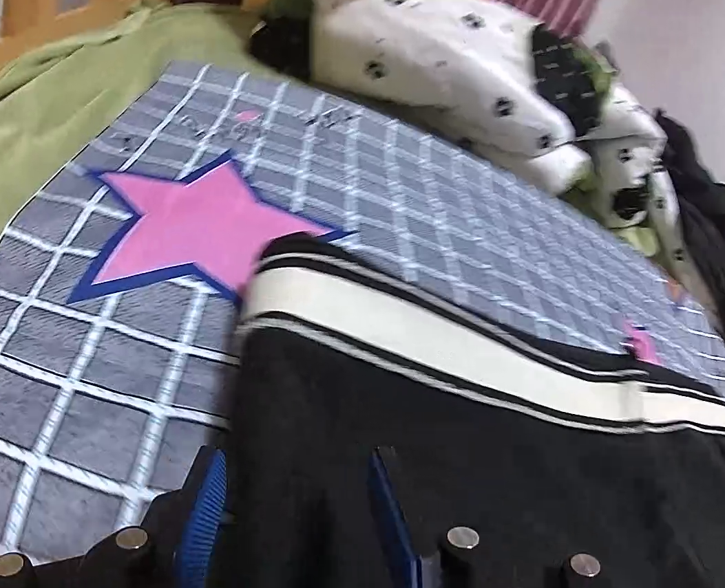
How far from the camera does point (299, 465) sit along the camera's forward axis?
0.135 metres

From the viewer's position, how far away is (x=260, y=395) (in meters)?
0.149

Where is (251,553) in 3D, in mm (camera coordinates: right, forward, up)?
(-32, 109, -79)

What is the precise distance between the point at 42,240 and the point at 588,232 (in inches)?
24.60

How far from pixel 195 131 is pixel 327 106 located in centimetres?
16.0

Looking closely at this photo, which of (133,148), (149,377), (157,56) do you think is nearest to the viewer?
(149,377)

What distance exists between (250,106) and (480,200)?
260mm

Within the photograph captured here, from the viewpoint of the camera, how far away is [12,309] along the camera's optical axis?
0.494 feet

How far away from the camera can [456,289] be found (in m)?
0.310

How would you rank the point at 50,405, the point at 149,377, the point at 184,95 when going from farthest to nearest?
the point at 184,95 → the point at 149,377 → the point at 50,405

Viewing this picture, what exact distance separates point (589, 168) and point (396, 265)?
20.04 inches

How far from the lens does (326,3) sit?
0.478m

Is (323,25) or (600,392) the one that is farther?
(323,25)

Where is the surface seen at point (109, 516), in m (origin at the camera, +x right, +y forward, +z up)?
(-0.089, 0.116, -0.078)

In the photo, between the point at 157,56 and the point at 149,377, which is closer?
the point at 149,377

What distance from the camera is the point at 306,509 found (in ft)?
0.407

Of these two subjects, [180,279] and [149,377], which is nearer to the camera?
[149,377]

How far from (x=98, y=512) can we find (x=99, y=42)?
610 millimetres

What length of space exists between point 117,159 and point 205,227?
0.099 m

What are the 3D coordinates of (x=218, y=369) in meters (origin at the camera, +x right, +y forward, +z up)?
(-0.065, 0.184, -0.034)

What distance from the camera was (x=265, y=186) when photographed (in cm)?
30.6

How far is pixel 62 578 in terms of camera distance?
0.170ft

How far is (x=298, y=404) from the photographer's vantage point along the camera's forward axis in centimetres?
15.1
